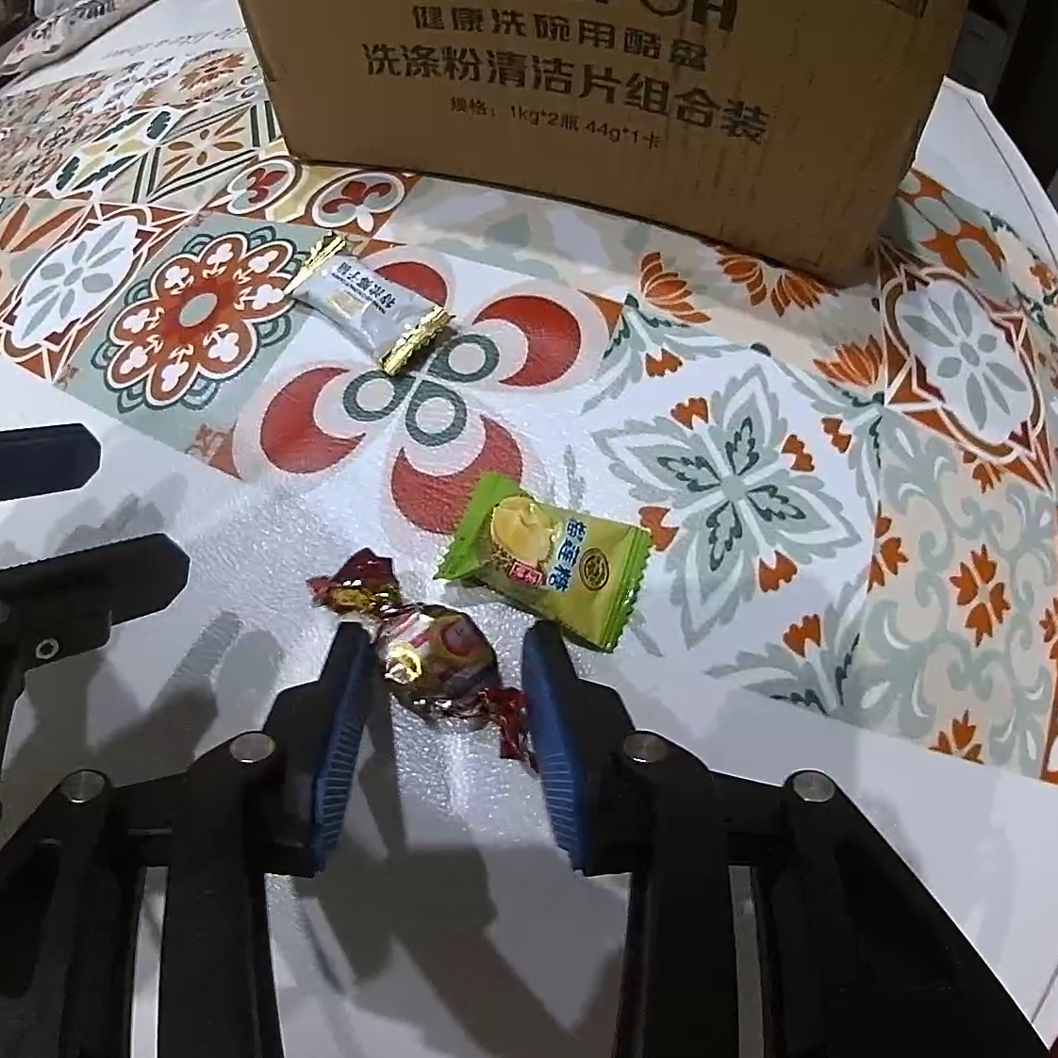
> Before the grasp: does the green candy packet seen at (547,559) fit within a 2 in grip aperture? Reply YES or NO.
YES.
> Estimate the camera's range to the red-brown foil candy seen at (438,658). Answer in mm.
Roughly 114 mm.
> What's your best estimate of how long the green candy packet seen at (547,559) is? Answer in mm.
Roughly 46 mm.
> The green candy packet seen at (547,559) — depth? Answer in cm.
Roughly 12.4 cm.
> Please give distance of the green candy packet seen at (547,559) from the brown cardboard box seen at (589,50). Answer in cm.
Roughly 14.5 cm.
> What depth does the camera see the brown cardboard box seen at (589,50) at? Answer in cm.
Roughly 13.3 cm.
